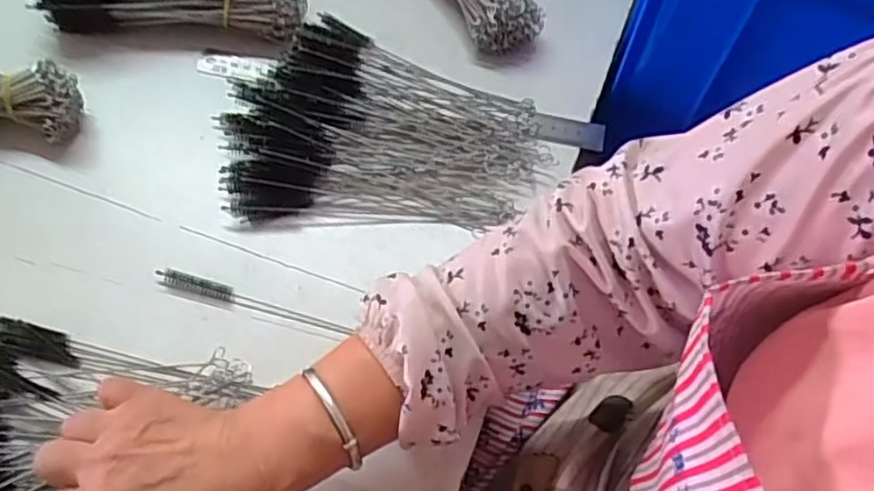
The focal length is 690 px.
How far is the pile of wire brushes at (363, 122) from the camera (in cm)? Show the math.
Edges: (217, 120), (538, 128)
Physical span ≈ 24.4 cm
Span in pixels = sqrt((538 - 217)^2 + (128 - 120)^2) = 321 px
Depth = focal length * physical span / span in pixels = 690 * 24.4 / 321 = 52.4 cm
